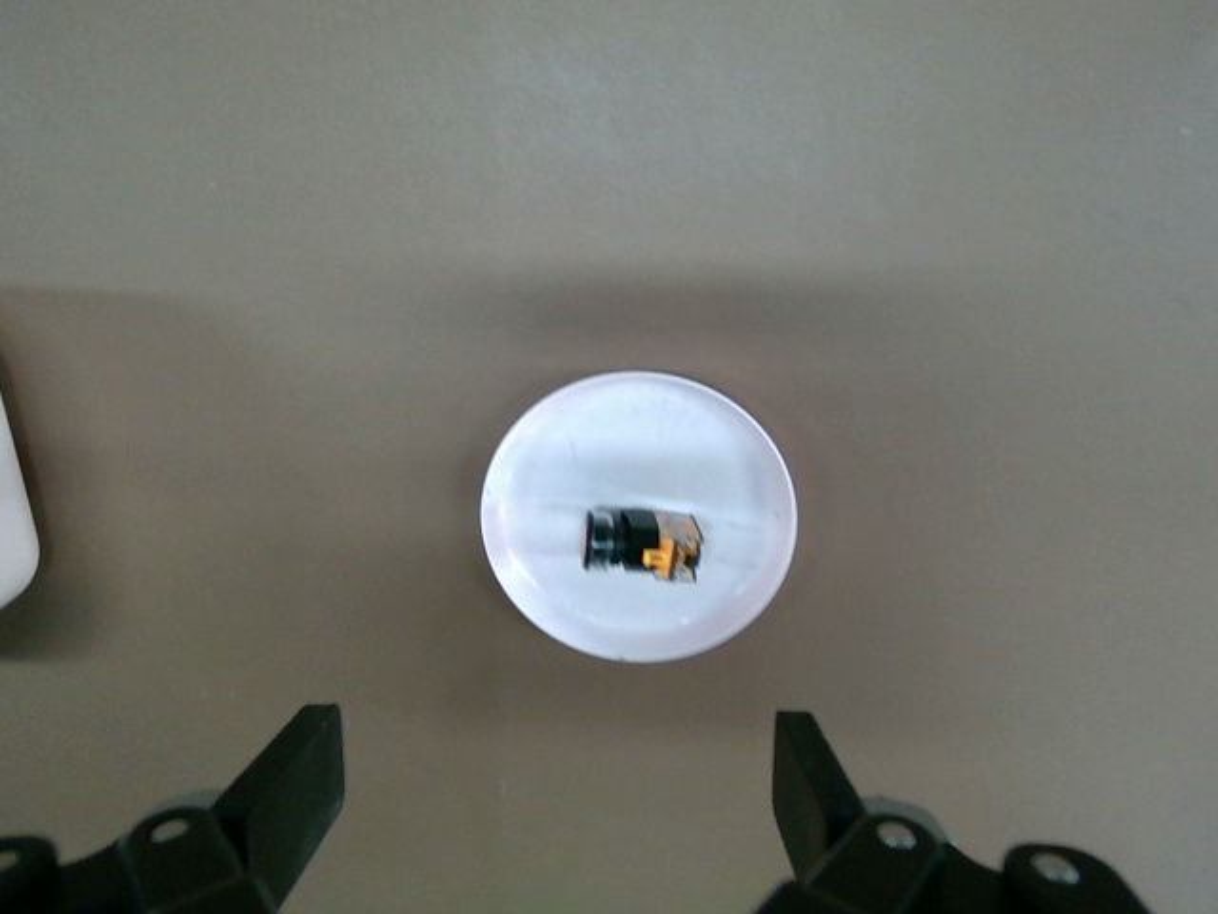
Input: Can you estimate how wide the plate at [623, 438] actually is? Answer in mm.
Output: I'd estimate 185 mm.
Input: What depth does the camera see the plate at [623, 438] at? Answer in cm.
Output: About 43 cm.
